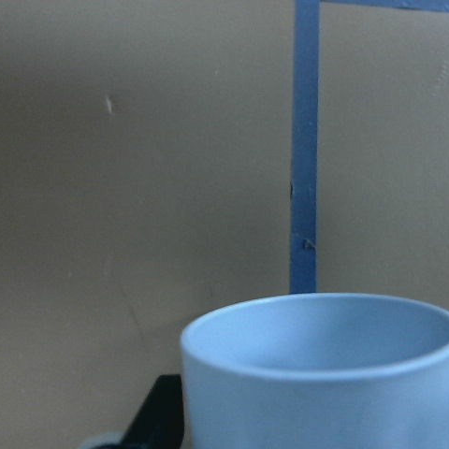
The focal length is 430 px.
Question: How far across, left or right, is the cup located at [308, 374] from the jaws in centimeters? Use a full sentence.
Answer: The arm's lateral step to align the jaws with the cup located at [308, 374] is 0.5 cm left.

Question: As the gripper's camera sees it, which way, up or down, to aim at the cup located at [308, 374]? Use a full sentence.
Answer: In the wrist camera frame, the gripper points at the cup located at [308, 374] by going up.

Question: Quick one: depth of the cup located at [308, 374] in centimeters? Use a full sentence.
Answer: From where the picture was taken, the cup located at [308, 374] is about 10.5 cm away.

